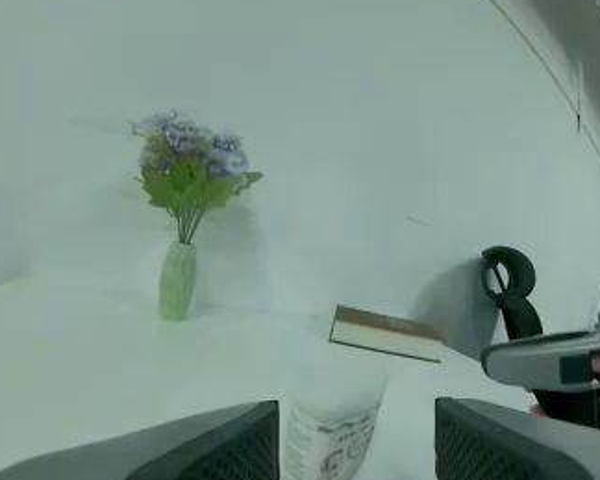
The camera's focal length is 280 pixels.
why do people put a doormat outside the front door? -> So people can wipe dirt off their shoes before going in.
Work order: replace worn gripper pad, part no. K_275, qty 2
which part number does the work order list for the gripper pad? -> The work order lists part number K_275.
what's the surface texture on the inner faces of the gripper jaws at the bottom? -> dark mesh-like grid
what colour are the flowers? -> pale purple-blue
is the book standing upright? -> no, lying flat
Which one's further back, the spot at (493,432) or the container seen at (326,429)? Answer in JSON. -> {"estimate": "container seen at (326,429)"}
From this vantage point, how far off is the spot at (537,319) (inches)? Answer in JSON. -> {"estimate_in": 20.3}
